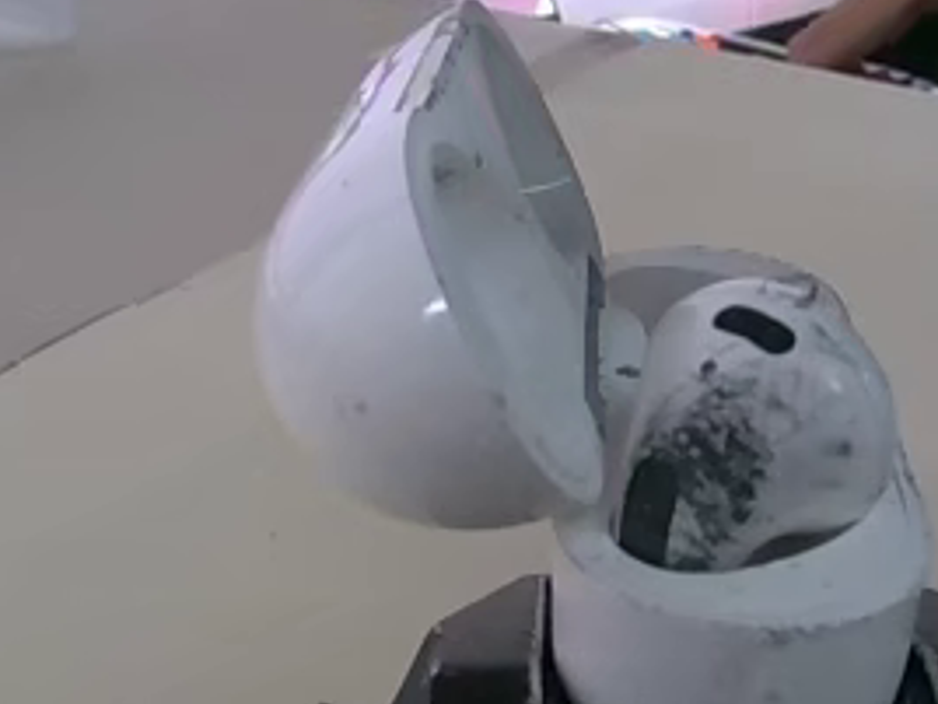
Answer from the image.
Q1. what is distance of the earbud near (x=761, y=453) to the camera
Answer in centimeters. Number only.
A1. 7

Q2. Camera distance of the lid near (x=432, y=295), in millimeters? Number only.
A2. 59

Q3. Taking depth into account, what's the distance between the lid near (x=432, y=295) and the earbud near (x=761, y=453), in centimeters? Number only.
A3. 2

